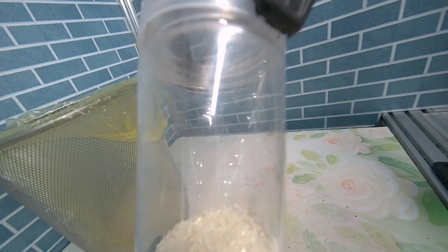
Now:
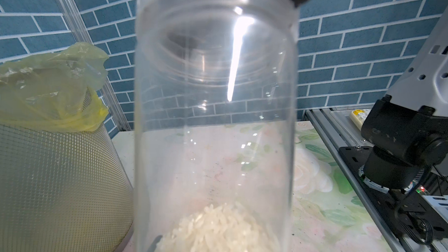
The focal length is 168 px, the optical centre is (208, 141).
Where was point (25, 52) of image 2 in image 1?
[111, 78]
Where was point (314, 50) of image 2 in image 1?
[394, 39]
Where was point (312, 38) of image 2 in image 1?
[391, 25]
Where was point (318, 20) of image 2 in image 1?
[400, 2]
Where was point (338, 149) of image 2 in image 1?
[432, 164]
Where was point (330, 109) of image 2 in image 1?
[423, 111]
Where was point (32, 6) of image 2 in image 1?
[116, 42]
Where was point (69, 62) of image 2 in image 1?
[134, 88]
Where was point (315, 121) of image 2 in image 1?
[397, 128]
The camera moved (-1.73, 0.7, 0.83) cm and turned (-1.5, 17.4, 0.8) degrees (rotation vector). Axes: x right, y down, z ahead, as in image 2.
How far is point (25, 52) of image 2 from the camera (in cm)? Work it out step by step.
In image 1: (111, 78)
Lens distortion: small, but non-square pixels can throw off triangulation
Depth: about 43.5 cm
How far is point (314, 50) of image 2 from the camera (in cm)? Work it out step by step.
In image 1: (394, 39)
Lens distortion: small, but non-square pixels can throw off triangulation
Depth: about 49.3 cm
